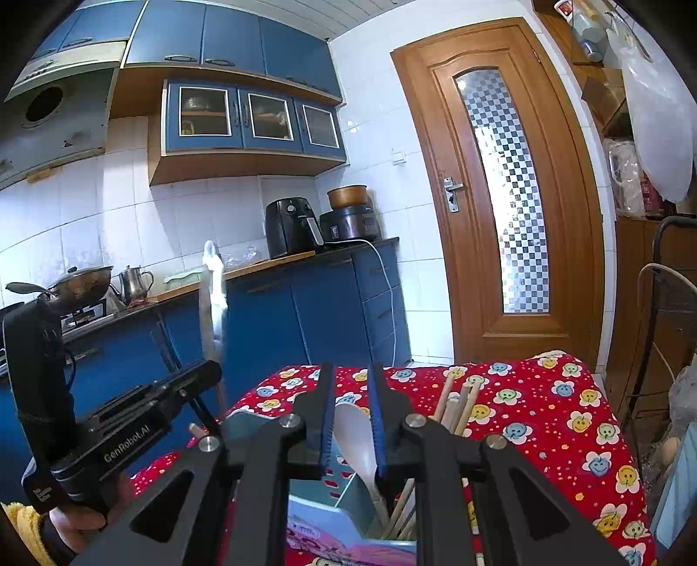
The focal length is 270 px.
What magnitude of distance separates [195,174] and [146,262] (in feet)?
1.55

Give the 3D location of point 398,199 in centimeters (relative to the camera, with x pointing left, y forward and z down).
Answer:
(-27.5, 140.0, -57.8)

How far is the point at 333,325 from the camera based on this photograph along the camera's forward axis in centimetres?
111.5

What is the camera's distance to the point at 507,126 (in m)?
0.90

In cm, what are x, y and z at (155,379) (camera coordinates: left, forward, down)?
(52.9, 56.7, 21.0)

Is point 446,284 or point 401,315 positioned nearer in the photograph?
point 446,284

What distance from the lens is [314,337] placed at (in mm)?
1036

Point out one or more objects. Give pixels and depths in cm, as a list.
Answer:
- red flower-print cloth (545, 414): 23.8 cm
- caddy (314, 523): 12.1 cm
- white spoon (360, 440): 15.6 cm

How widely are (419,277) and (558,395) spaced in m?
1.25

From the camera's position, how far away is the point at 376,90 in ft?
4.00

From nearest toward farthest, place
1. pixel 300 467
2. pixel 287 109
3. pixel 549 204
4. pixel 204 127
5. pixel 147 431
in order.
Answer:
pixel 300 467 → pixel 147 431 → pixel 204 127 → pixel 549 204 → pixel 287 109

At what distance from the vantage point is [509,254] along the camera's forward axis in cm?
111.7

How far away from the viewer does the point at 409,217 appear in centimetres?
140.1

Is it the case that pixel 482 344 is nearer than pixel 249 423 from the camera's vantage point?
No

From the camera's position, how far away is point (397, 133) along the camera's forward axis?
49.57 inches

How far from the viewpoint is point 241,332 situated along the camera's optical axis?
2.588 ft

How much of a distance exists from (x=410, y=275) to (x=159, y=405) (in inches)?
58.36

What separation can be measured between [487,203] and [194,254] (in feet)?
4.67
